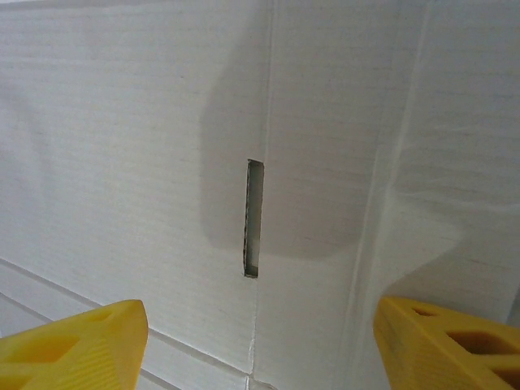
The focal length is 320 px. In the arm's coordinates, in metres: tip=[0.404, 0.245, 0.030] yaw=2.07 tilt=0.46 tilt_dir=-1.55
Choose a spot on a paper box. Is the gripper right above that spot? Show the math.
Paper box: at (130, 122)
Going straight down, the gripper lands at: (280, 289)
Gap right in the image: about -0.056 m
Gap up in the image: about 0.056 m
Image right, in the arm's axes = (cos(yaw), sin(yaw)) = (cos(2.07), sin(2.07)) = (-0.479, 0.878)
Image up, in the arm's axes = (-sin(yaw), cos(yaw)) = (-0.878, -0.479)
Move = gap right * image right + gap up * image up = -0.056 * (-0.479, 0.878) + 0.056 * (-0.878, -0.479) = (-0.022, -0.076) m
Goal = tip + move = (0.404, 0.245) + (-0.022, -0.076) = (0.382, 0.169) m
Distance to move = sqrt((-0.022)^2 + (-0.076)^2) = 0.079 m
Lined up (within 0.02 m)? 0.079 >= 0.02, so no
